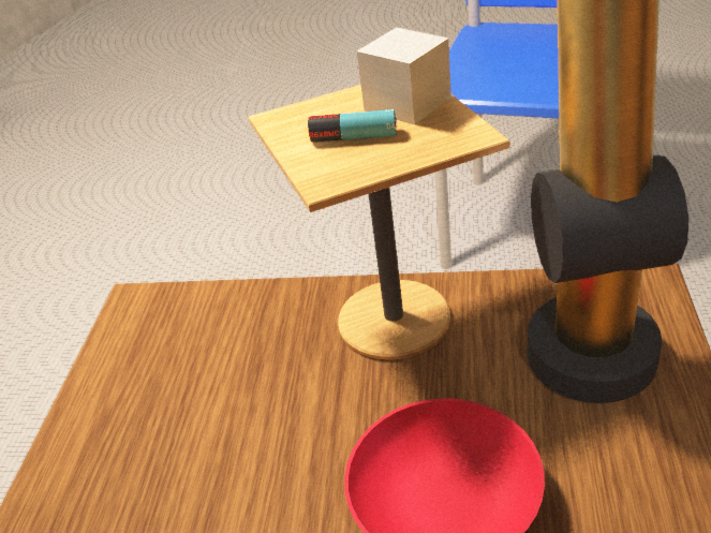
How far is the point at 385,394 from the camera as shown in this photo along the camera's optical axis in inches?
27.80

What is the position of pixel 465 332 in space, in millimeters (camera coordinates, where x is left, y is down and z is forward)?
(-109, 65, 755)

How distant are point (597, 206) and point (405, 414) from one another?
0.232m

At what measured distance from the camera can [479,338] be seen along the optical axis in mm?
747

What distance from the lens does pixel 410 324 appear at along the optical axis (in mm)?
763

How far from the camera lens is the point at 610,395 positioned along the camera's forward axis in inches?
25.80

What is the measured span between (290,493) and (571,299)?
0.282m

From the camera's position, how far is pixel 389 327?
0.763 m

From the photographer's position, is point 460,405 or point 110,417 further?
point 110,417

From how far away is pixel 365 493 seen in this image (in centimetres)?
60.5

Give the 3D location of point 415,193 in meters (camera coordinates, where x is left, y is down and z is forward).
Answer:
(-0.169, -0.205, 2.165)

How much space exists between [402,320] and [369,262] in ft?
3.872

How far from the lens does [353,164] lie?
60.2 cm

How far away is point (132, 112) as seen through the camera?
9.141ft

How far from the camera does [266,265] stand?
1.988 meters

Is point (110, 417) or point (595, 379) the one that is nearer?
point (595, 379)

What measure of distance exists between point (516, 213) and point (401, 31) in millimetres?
1429

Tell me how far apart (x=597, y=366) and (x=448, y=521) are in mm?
186

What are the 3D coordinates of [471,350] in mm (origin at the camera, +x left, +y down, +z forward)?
(-111, 80, 736)

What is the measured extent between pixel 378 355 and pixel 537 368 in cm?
15.1

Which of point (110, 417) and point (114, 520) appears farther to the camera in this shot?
point (110, 417)
